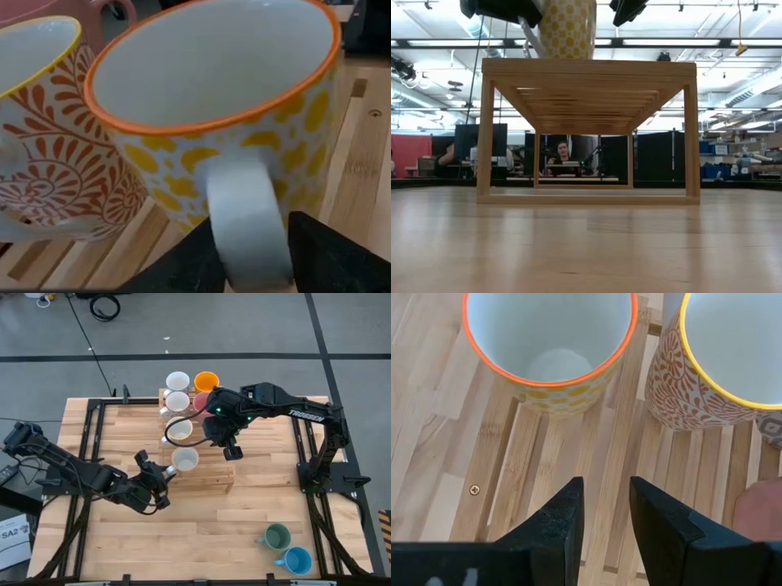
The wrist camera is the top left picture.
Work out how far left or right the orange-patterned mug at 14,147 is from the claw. 9.6 centimeters left
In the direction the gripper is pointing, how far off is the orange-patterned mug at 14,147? approx. 2.9 centimeters
